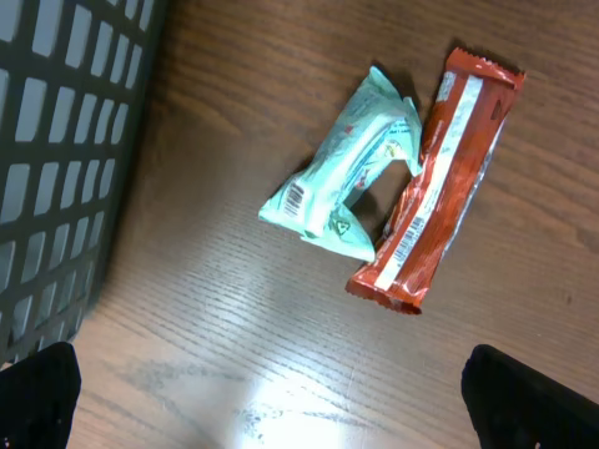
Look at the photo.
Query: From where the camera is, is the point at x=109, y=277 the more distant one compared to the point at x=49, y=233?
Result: Yes
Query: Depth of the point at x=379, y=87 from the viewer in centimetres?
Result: 27.1 cm
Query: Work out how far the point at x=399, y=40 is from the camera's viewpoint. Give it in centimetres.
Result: 27.8 cm
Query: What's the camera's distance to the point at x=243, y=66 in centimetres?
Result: 28.8 cm
